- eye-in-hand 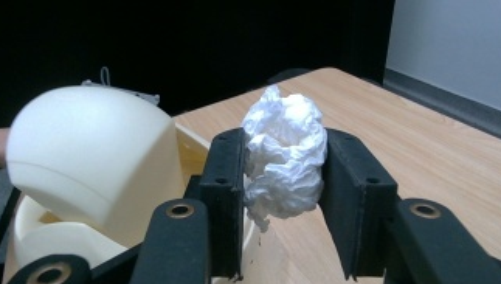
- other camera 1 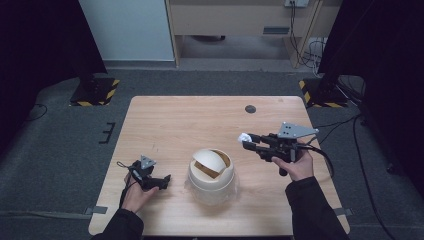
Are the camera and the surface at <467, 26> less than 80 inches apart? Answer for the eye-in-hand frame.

yes

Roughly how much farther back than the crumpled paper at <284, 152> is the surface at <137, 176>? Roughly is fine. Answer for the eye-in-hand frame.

roughly 3 inches

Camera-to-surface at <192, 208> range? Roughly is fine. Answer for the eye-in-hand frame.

roughly 3 inches

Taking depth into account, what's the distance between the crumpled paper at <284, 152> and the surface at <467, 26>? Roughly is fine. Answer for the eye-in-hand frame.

roughly 64 inches

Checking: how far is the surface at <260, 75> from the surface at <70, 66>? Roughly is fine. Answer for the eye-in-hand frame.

roughly 27 inches

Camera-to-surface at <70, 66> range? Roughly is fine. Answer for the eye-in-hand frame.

roughly 37 inches

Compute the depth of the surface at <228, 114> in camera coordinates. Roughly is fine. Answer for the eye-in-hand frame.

roughly 23 inches

